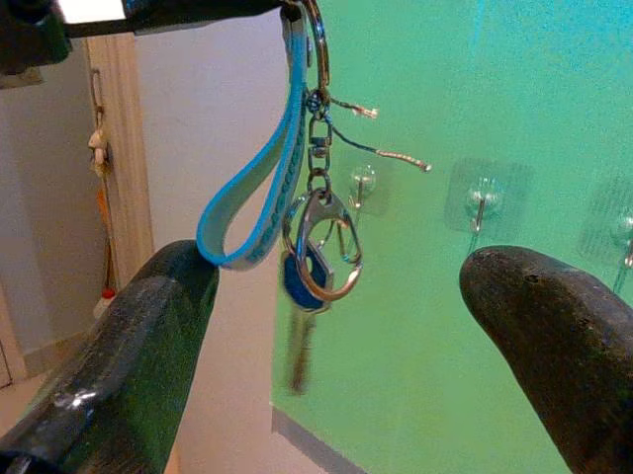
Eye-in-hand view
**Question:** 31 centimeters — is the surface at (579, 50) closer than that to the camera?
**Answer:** Yes.

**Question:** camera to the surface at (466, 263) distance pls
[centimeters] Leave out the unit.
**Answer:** 10.0

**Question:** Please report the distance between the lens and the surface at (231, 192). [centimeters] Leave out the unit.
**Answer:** 10.5

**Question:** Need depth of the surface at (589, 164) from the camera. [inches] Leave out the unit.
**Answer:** 9.6

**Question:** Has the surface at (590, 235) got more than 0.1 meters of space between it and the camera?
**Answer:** Yes.

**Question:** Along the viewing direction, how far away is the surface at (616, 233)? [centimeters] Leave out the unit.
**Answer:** 24.1

